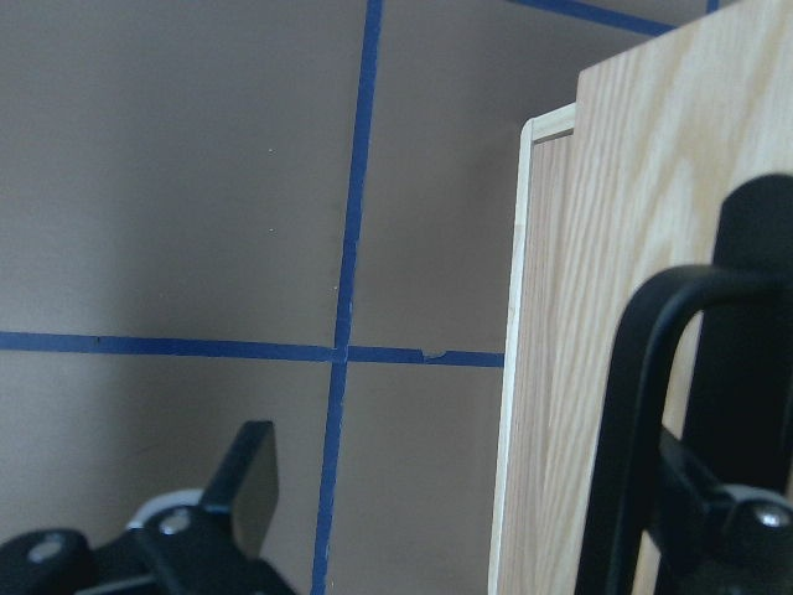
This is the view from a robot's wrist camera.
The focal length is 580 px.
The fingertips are 208 millimeters off the work surface.
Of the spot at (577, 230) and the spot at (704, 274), the spot at (704, 274) is higher.
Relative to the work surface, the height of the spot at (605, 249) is 147 millimeters.
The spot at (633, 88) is 154 millimeters above the work surface.
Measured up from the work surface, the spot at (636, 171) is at 161 millimeters.
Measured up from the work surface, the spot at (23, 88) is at 0 millimeters.
